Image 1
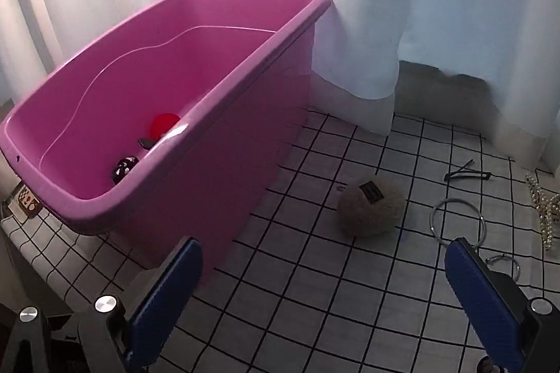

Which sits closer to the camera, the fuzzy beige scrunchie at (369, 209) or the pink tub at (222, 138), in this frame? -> The pink tub
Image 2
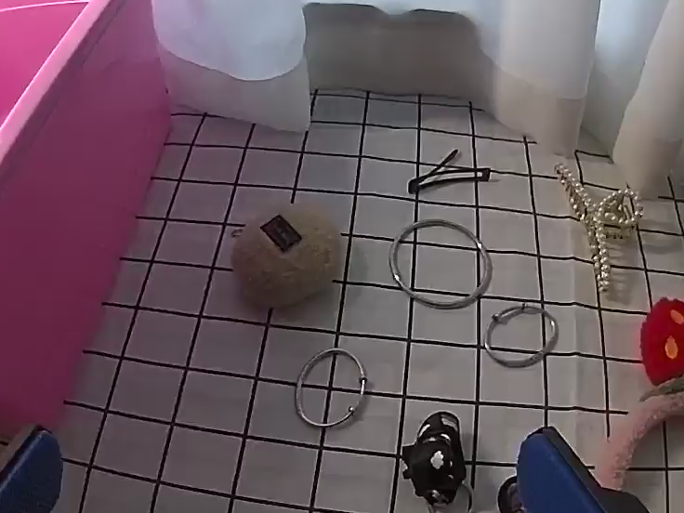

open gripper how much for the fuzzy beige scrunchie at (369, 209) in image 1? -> 2.9in
